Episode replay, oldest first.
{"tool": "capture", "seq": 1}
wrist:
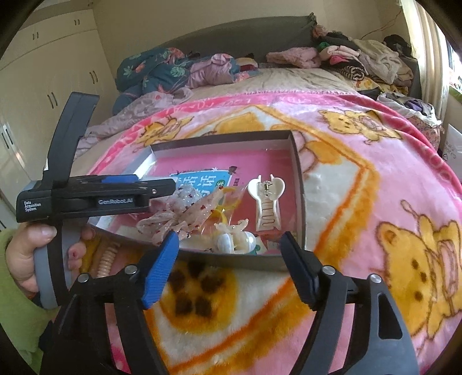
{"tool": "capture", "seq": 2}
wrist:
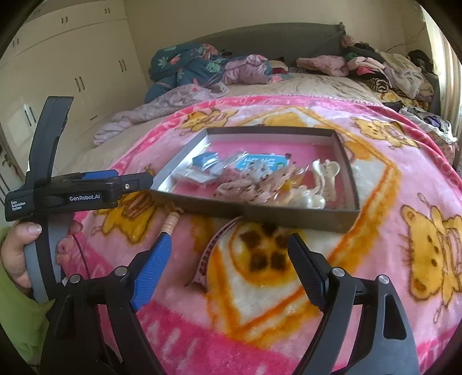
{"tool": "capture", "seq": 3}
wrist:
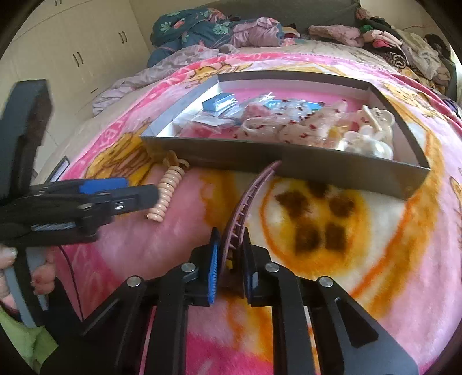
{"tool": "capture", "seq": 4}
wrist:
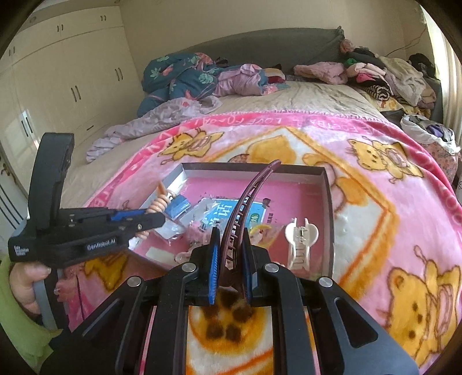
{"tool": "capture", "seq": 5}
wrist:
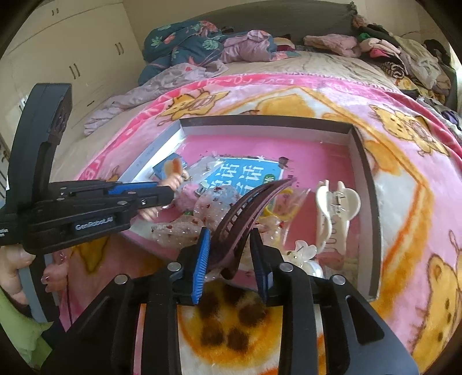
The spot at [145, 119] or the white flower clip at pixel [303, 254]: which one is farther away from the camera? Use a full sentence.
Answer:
As for the spot at [145, 119] and the white flower clip at pixel [303, 254], the farther away is the spot at [145, 119].
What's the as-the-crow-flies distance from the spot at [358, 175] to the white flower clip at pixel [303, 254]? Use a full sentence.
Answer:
The Euclidean distance from the spot at [358, 175] to the white flower clip at pixel [303, 254] measures 0.132 metres.
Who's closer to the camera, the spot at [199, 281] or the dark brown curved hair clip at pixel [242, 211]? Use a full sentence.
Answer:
Between the spot at [199, 281] and the dark brown curved hair clip at pixel [242, 211], the one that comes first in depth is the spot at [199, 281].
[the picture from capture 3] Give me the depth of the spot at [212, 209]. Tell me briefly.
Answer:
The spot at [212, 209] is at a depth of 0.149 metres.
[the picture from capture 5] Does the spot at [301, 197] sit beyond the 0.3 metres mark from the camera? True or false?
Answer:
False
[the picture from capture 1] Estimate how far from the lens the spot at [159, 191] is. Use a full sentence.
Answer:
Measured from the camera, the spot at [159, 191] is 0.169 metres away.
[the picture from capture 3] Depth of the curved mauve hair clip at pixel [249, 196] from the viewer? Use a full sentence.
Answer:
Measured from the camera, the curved mauve hair clip at pixel [249, 196] is 0.118 metres away.
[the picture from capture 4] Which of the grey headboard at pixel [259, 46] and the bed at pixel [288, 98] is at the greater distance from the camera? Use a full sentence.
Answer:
Comparing the bed at pixel [288, 98] and the grey headboard at pixel [259, 46], the more distant object is the grey headboard.
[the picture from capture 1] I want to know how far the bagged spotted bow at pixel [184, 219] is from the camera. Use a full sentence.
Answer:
The picture puts the bagged spotted bow at pixel [184, 219] at a depth of 0.174 metres.
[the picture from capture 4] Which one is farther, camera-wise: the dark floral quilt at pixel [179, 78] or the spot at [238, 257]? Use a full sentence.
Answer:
Comparing the spot at [238, 257] and the dark floral quilt at pixel [179, 78], the more distant object is the dark floral quilt at pixel [179, 78].
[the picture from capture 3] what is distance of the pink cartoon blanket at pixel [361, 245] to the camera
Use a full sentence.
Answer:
The estimated depth of the pink cartoon blanket at pixel [361, 245] from the camera is 0.100 metres.
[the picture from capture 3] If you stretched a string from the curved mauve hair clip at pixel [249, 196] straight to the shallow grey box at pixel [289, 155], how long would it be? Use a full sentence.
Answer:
As the crow flies, the curved mauve hair clip at pixel [249, 196] to the shallow grey box at pixel [289, 155] is 0.045 metres.
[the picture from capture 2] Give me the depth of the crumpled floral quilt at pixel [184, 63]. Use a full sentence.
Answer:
Looking through the camera, the crumpled floral quilt at pixel [184, 63] is about 1.102 metres away.
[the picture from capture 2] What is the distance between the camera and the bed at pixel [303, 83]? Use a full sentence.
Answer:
Along the camera's viewing axis, the bed at pixel [303, 83] is 0.910 metres out.
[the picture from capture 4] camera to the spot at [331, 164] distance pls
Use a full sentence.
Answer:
Seen from the camera, the spot at [331, 164] lies at a depth of 0.334 metres.
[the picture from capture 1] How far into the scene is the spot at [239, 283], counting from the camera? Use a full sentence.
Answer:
The distance between the lens and the spot at [239, 283] is 0.158 metres.
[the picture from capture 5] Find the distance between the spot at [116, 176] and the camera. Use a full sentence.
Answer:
The range from the camera to the spot at [116, 176] is 0.295 metres.
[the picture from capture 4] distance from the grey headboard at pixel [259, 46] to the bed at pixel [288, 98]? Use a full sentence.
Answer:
The vector from the grey headboard at pixel [259, 46] to the bed at pixel [288, 98] has a length of 1.148 metres.
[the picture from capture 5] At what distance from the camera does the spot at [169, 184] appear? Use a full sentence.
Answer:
The picture puts the spot at [169, 184] at a depth of 0.180 metres.
